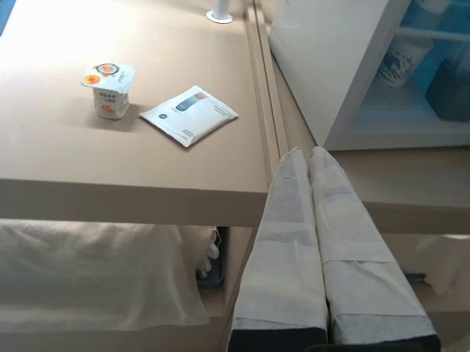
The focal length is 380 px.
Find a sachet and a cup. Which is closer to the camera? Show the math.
Sachet: at (189, 114), depth ≈ 60.3 cm
Cup: at (109, 90), depth ≈ 52.0 cm
Compare the depths: 52.0 < 60.3
Closer to the camera: cup
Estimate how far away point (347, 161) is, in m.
0.62
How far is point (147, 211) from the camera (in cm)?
54.1
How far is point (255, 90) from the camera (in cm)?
69.4
